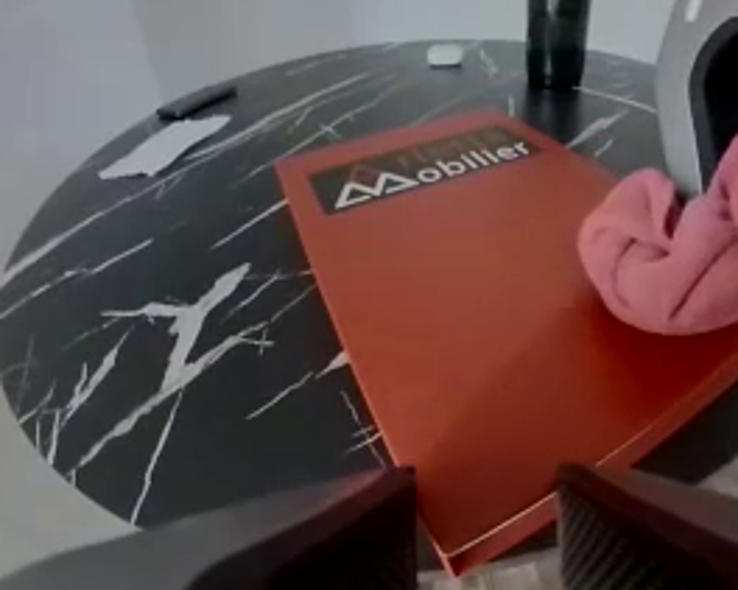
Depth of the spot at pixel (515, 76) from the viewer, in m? 0.461 m
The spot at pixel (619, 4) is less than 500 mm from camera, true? no
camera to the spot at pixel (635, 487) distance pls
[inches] 2.6 in
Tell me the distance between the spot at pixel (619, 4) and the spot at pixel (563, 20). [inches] 25.0 in
